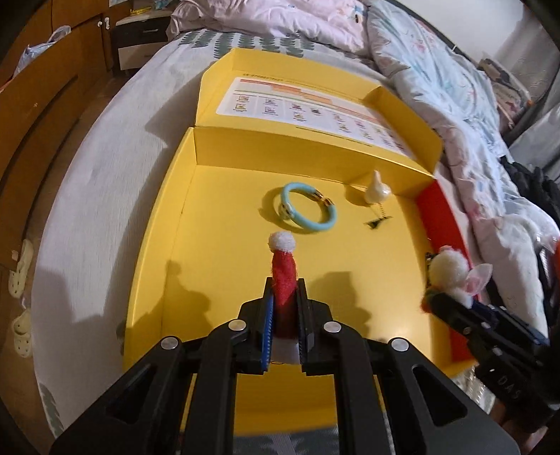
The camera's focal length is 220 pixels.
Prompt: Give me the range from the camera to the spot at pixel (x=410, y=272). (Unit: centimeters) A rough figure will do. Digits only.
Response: 22

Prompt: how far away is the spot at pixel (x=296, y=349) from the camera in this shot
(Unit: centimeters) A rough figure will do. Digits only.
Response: 9

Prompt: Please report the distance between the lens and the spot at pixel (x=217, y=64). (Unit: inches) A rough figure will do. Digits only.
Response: 8

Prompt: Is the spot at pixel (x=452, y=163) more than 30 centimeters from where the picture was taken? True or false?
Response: True

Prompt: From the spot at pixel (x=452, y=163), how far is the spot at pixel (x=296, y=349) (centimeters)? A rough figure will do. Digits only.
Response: 50

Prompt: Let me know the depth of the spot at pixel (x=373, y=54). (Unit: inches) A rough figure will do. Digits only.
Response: 22

